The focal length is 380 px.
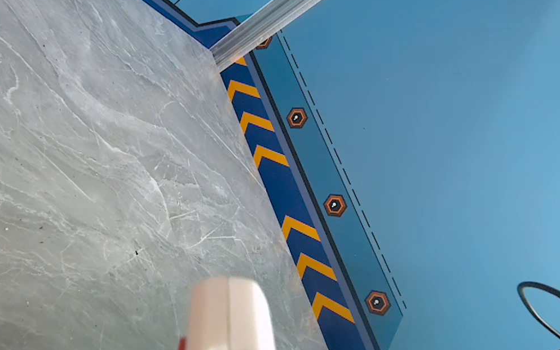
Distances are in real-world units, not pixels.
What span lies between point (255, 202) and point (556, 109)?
1.694 ft

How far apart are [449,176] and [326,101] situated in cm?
27.3

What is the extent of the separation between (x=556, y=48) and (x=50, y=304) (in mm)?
819

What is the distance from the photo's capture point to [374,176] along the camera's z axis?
2.608 ft

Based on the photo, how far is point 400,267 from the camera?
2.515 feet

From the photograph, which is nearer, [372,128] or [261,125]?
[372,128]

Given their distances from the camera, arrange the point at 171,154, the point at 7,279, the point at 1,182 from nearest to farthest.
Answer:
the point at 7,279 < the point at 1,182 < the point at 171,154

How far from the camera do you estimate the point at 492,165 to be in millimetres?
732

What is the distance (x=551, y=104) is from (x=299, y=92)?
0.43 m

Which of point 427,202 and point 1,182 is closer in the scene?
point 1,182

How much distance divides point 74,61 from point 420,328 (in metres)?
0.71

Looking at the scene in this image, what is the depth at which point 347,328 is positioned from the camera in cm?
78.3

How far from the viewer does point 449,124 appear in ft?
2.49

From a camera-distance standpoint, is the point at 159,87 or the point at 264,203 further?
the point at 264,203

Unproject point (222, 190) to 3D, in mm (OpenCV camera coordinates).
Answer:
(-97, 25, 601)

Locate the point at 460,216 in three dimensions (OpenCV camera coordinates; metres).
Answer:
(0.317, 0.074, 0.741)

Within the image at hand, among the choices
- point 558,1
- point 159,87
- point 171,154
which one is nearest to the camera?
point 171,154

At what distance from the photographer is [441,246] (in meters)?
0.75

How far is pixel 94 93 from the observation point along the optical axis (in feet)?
1.32

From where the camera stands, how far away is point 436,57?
77.6 centimetres

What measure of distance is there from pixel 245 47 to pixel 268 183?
0.979ft

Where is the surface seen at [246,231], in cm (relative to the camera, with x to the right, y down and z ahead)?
(-6.0, 8.7, 61.2)

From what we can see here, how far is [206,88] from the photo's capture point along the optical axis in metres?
0.72
